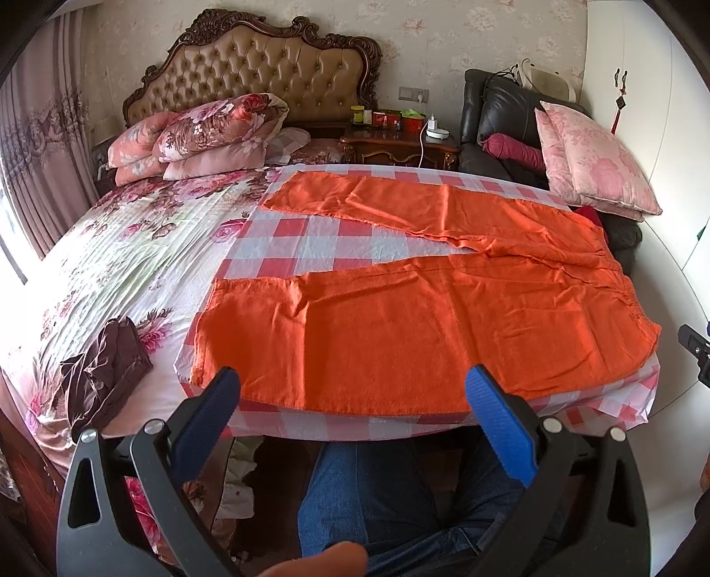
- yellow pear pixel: Not in view.
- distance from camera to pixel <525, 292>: 332 mm.
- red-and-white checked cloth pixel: <311, 239>
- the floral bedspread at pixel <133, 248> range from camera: 837 mm.
